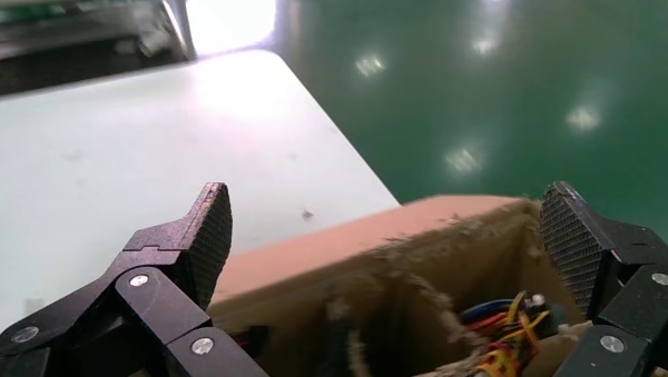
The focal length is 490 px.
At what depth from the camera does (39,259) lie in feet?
2.025

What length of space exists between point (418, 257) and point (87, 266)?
1.500ft

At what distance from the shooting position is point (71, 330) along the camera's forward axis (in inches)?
3.59

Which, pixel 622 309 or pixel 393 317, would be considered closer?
pixel 622 309

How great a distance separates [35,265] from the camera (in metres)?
0.612

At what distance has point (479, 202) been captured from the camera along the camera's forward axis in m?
0.383

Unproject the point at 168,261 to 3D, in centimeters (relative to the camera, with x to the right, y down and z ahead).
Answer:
(-3.6, 1.6, 10.9)

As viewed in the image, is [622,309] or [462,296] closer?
[622,309]

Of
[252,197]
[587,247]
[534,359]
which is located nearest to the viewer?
[587,247]

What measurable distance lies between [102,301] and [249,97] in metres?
0.816

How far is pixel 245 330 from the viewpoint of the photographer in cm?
31.2

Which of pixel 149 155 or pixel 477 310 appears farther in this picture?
pixel 149 155

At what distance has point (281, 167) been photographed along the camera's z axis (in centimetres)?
75.2

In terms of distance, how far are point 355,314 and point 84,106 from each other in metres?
0.719

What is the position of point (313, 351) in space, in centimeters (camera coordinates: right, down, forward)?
(-1.4, 11.4, 34.3)

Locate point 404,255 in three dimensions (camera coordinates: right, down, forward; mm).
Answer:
(49, 46, 333)

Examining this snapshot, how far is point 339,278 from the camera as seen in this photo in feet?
1.059

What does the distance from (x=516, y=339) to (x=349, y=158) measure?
1.724 feet

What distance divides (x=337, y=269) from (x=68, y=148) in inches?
24.70

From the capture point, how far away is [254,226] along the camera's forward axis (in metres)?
0.664

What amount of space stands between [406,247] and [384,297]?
0.042m

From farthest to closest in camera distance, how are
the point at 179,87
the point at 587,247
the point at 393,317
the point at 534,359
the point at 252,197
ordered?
the point at 179,87 → the point at 252,197 → the point at 393,317 → the point at 534,359 → the point at 587,247

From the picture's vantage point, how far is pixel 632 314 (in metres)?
0.087
